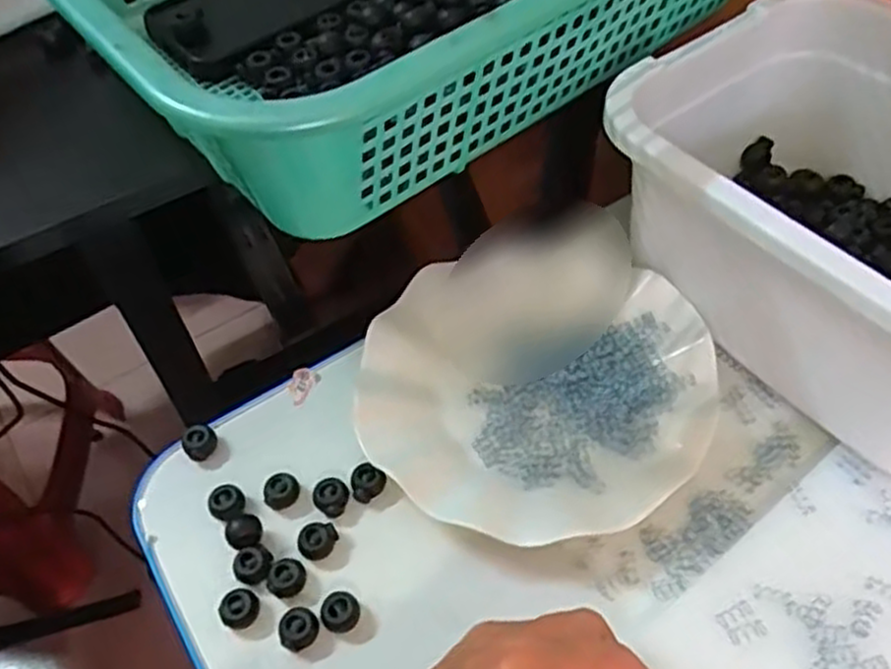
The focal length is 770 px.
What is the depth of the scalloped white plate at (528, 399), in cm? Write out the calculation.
Edge pixels: (356, 376), (717, 376)
Real span ≈ 19.4 cm
Span in pixels = 717 - 356 = 361 px
Depth = focal length · real span / span in pixels = 770 · 19.4 / 361 = 41.4 cm
